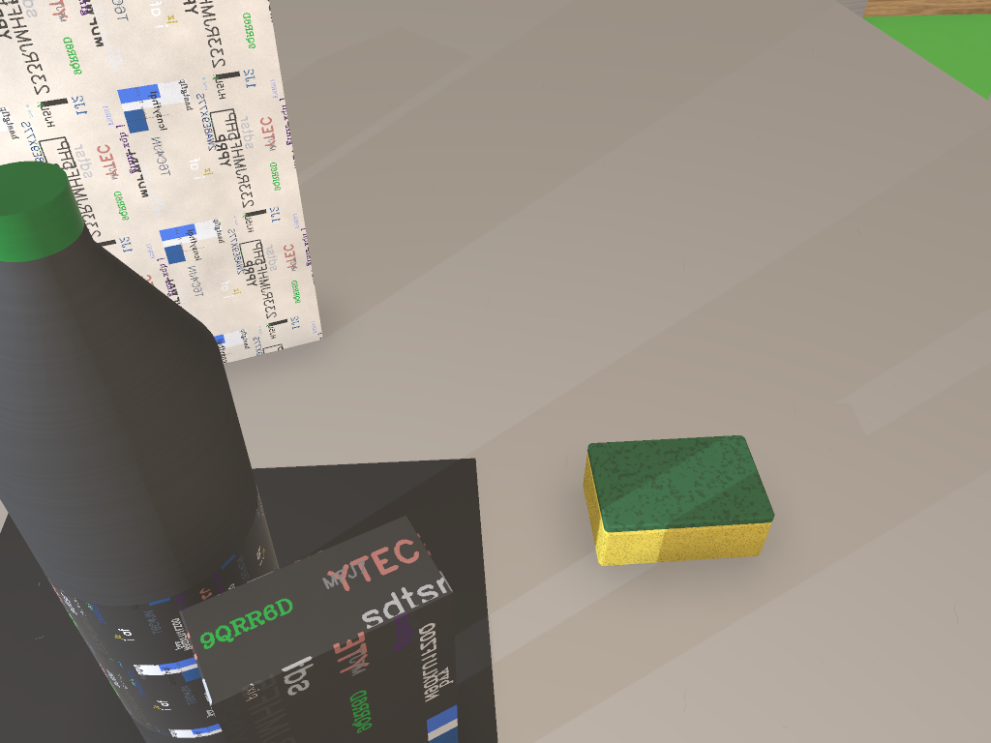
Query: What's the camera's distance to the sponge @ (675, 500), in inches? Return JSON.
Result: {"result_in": 20.4}
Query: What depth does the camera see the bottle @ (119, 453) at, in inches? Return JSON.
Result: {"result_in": 11.2}
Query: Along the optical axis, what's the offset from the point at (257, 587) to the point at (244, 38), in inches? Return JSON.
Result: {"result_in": 7.6}
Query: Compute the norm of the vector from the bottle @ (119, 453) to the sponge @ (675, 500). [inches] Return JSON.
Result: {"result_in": 13.0}
